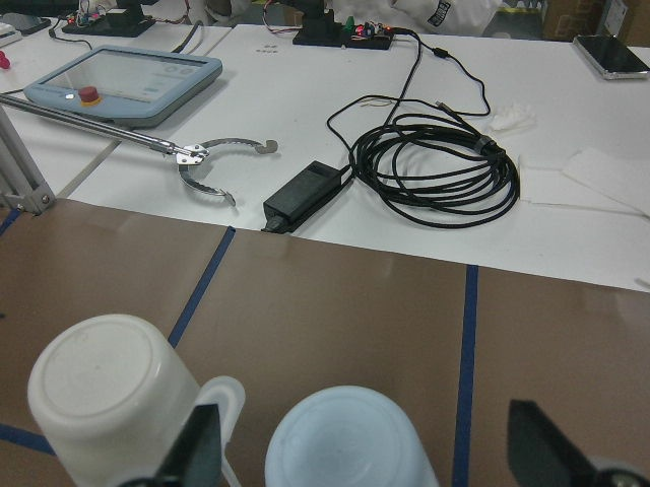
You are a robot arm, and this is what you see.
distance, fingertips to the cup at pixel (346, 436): 1 inch
